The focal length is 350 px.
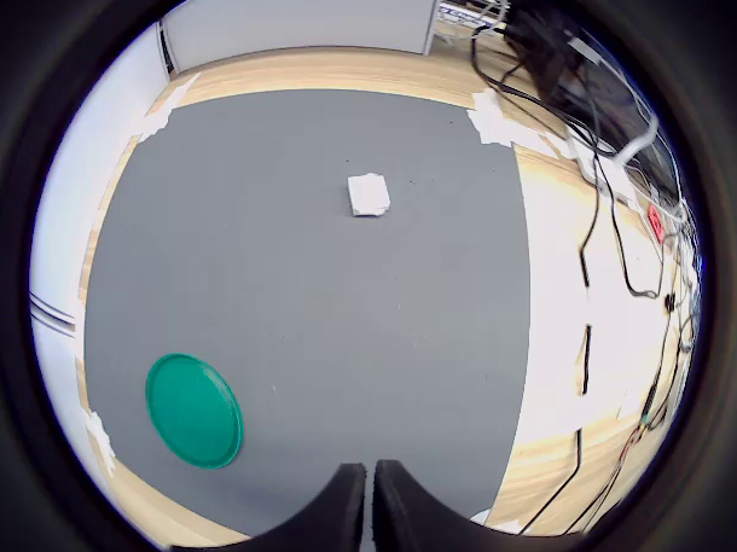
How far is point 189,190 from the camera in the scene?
0.23m

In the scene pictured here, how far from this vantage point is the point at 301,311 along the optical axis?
209 millimetres

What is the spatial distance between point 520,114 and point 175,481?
47.4 centimetres

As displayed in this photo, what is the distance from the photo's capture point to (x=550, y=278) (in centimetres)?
22.3

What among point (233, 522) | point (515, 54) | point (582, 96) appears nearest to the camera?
point (233, 522)

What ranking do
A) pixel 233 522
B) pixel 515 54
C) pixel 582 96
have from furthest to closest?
pixel 515 54, pixel 582 96, pixel 233 522

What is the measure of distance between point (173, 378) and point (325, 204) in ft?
0.55

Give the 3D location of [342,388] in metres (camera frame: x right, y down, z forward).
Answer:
(-0.016, 0.067, 0.197)

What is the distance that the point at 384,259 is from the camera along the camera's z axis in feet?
0.72

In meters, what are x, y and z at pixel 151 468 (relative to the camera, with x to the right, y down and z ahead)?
(-0.188, 0.165, 0.165)

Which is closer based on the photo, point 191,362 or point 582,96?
point 191,362

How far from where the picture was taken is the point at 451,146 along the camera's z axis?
250 mm

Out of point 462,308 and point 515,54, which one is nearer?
point 462,308

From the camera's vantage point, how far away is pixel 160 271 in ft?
0.70

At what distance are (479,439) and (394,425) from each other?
0.196 ft

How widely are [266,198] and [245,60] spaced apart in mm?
225

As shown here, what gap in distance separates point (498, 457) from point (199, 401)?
8.21 inches

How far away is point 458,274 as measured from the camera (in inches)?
8.64

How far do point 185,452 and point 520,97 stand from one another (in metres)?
0.47

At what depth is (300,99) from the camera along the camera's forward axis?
0.857 feet

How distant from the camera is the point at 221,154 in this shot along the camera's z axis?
0.24 m

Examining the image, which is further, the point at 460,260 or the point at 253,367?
the point at 460,260

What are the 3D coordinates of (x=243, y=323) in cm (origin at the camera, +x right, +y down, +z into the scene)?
(-8.0, 3.0, 20.6)
